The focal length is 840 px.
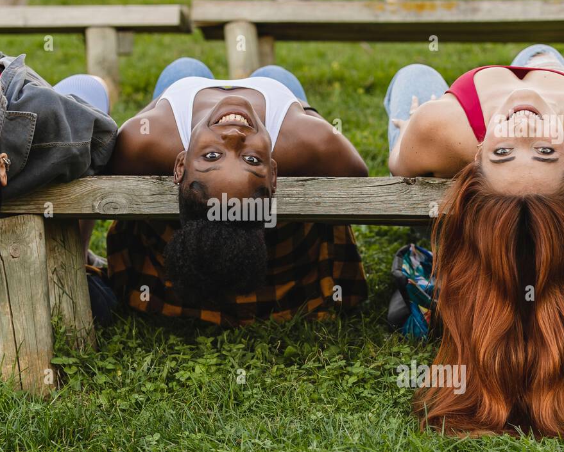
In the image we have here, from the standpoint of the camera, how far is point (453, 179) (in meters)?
2.88

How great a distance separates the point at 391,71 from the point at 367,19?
1.52 m

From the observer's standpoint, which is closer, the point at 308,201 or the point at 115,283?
the point at 308,201

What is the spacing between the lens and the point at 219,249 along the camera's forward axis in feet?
8.92

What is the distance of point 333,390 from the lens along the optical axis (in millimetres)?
2997

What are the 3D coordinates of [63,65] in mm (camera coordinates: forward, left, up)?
(7386, 1936, 1425)

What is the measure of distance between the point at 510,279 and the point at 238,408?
1.00 m

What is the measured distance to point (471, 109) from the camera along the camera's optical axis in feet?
9.85

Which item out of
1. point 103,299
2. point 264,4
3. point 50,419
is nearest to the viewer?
point 50,419

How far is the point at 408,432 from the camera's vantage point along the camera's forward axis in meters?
2.65

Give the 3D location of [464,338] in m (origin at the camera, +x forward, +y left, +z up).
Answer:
(2.79, -0.60, -0.37)

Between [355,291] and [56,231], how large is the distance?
127 centimetres

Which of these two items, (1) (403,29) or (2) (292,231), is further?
(1) (403,29)

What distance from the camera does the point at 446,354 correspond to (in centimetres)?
288

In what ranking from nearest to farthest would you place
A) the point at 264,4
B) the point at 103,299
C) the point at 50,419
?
the point at 50,419 → the point at 103,299 → the point at 264,4

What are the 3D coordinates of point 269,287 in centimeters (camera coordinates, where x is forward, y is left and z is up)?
(349, 5, -26)

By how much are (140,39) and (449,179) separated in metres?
6.19

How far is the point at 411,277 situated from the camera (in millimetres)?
3416

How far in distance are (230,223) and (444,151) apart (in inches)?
32.4

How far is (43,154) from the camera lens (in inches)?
114

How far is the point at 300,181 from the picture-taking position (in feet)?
9.75

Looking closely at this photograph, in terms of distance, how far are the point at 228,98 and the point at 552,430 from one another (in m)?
1.53
